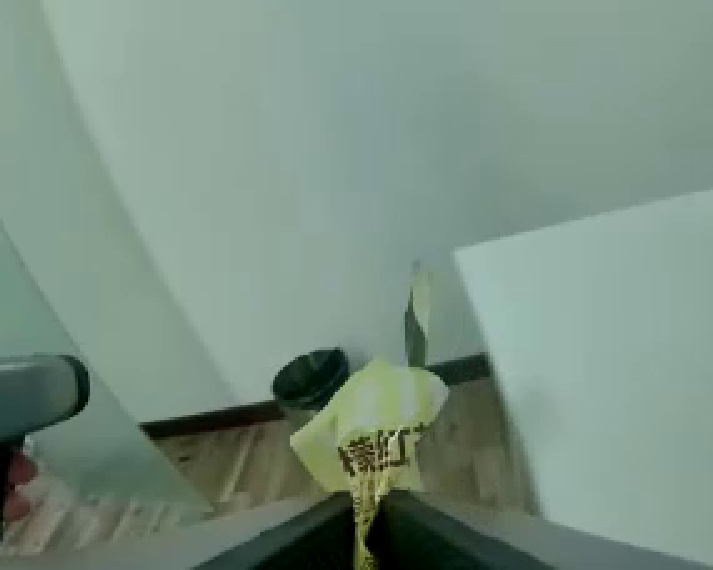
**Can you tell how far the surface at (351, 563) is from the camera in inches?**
It's about 3.7 in away.

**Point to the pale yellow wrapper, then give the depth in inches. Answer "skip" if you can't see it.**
(371, 421), 4.4 in

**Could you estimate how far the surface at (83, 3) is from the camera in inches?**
It's about 33.8 in away.

